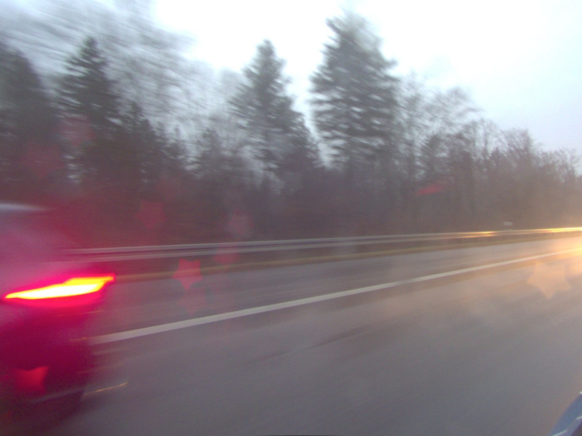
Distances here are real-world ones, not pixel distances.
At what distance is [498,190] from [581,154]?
54695 mm

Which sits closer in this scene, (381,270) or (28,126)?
(381,270)

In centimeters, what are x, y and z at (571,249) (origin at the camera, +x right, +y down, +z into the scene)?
(1326, 145, 1666)

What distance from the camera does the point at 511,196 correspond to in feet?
135

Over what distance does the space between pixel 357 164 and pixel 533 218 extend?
2085 centimetres

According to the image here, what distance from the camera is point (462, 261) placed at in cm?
1219

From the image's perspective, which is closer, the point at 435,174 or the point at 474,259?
the point at 474,259

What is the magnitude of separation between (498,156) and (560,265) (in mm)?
35116

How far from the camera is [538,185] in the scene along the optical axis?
38872mm

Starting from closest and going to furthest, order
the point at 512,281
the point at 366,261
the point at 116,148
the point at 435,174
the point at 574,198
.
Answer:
the point at 512,281
the point at 366,261
the point at 116,148
the point at 435,174
the point at 574,198

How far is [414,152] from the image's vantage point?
47.0 metres

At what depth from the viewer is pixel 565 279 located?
335 inches

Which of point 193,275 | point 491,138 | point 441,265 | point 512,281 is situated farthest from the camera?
point 491,138

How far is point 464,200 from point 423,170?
17.0 m

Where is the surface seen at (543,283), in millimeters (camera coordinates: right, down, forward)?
(5803, 1447, 8115)

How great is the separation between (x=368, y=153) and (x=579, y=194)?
47587 millimetres

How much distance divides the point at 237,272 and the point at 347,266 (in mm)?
3368

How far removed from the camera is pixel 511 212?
4311 centimetres

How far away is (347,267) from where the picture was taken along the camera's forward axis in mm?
10314

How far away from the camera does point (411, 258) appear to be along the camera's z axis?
13.1m

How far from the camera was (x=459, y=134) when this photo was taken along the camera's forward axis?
4158 cm

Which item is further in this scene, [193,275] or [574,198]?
[574,198]

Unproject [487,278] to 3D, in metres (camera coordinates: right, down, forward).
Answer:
(4.83, 1.42, 8.71)
